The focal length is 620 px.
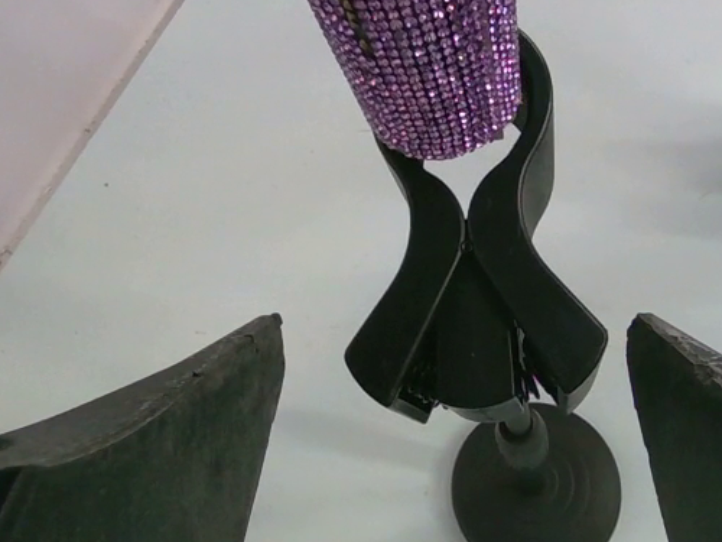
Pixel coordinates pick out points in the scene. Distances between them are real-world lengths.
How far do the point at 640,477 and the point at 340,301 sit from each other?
0.861 feet

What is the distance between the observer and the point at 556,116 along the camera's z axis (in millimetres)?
547

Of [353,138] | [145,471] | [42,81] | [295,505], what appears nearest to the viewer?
[145,471]

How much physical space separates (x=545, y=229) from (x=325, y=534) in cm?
28.0

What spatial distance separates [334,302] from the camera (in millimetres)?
519

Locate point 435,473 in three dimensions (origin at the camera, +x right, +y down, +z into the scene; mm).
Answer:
(52, 138, 427)

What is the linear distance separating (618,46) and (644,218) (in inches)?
8.00

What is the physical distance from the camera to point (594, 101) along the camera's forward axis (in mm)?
543

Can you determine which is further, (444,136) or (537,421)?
(537,421)

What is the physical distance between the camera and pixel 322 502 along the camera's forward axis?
44.2 cm

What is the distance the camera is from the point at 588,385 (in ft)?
0.401

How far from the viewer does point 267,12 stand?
2.460 feet

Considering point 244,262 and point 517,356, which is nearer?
point 517,356

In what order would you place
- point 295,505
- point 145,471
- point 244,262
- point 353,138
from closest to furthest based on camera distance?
point 145,471 < point 295,505 < point 244,262 < point 353,138

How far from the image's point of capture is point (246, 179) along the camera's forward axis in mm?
619

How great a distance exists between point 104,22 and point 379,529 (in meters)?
0.634

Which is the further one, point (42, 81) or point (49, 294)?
point (42, 81)

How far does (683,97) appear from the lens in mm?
517

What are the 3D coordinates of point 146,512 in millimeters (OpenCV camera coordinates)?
(-29, 33, 92)

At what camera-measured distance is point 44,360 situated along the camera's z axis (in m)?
0.578

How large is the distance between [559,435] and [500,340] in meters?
0.312

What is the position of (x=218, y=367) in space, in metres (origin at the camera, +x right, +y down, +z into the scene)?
(-0.025, 0.017, 0.116)

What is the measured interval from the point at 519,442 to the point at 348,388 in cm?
21.4
